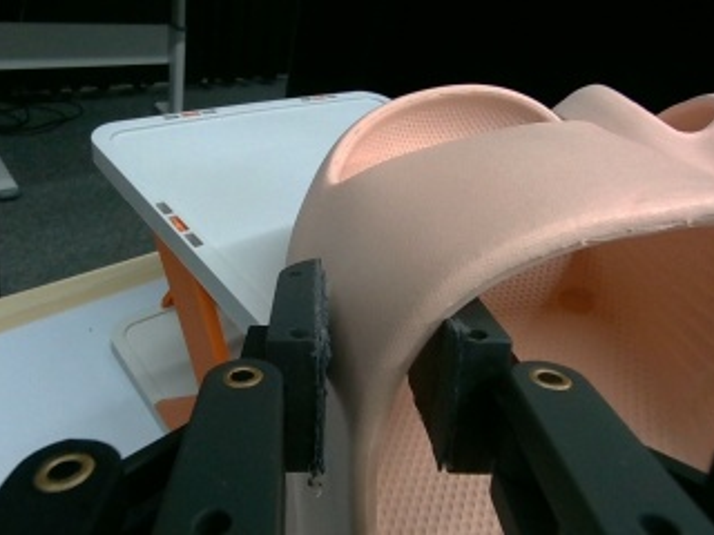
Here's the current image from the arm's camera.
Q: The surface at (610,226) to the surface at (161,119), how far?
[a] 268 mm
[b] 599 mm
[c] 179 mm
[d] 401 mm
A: a
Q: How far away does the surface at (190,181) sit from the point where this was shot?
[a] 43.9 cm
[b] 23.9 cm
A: b
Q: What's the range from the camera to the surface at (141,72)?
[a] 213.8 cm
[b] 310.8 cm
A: a
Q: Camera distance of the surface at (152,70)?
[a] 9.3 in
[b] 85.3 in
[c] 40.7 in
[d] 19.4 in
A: b
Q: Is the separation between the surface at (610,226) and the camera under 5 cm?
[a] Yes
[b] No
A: b
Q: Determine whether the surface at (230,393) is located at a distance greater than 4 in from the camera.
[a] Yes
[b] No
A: b
